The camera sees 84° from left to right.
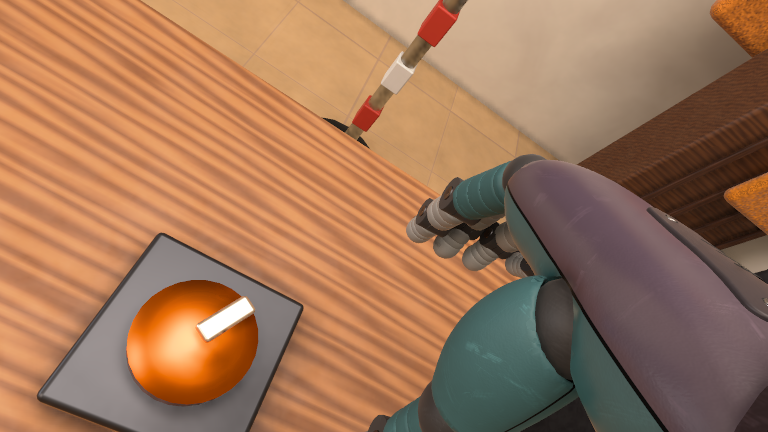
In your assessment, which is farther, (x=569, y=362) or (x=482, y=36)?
(x=482, y=36)

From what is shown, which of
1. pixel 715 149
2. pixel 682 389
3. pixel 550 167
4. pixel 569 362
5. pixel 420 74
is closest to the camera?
pixel 682 389

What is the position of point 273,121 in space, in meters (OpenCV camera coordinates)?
(-0.128, -0.109, 0.497)

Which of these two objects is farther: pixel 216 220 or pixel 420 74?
pixel 420 74

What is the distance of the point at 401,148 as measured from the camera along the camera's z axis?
1721 mm

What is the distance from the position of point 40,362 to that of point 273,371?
6.42 inches

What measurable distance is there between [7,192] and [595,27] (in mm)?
1936

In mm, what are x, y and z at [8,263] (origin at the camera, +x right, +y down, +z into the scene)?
(-281, 36, 322)

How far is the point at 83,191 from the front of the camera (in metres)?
0.37

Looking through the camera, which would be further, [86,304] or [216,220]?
[216,220]

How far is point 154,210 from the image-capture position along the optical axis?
390mm

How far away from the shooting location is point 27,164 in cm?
35.6

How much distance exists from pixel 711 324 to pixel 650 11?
78.09 inches

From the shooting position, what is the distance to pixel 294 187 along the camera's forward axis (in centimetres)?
47.4

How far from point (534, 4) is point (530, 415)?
6.347 feet

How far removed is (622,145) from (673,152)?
23.1cm

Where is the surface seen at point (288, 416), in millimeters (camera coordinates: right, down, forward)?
(-83, 174, 373)

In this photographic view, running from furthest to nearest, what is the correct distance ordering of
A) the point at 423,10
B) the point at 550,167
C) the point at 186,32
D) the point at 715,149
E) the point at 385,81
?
the point at 423,10 → the point at 715,149 → the point at 385,81 → the point at 186,32 → the point at 550,167

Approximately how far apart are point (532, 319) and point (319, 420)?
34.5 cm

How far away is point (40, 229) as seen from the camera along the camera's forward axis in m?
0.34

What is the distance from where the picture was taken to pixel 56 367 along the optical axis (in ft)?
0.95

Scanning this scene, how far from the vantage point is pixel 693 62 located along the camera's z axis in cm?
171.6

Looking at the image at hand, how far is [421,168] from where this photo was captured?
68.10 inches
